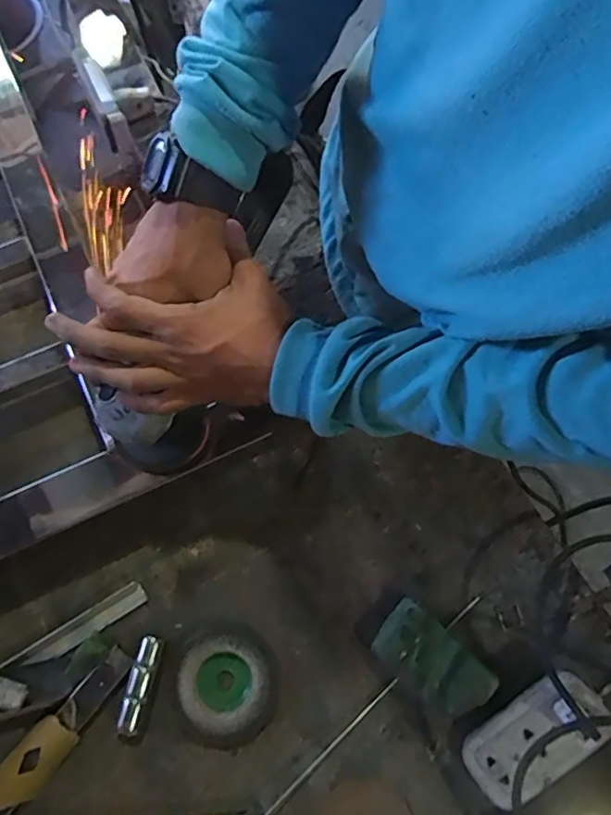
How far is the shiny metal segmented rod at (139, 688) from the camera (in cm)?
50.5
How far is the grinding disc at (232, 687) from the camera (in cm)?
50.1
